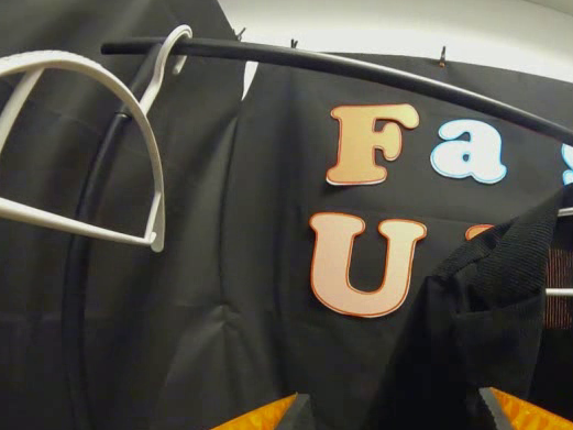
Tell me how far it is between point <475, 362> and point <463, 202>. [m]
The distance is about 0.743 meters.
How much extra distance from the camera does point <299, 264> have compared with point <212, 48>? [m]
About 0.772 meters.
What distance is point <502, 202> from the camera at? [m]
It's roughly 0.856 meters from the lens.
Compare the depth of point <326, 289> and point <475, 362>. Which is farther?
Point <326, 289> is the more distant one.
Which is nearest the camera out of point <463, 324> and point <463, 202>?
Closer: point <463, 324>
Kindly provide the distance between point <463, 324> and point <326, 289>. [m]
~0.715 meters
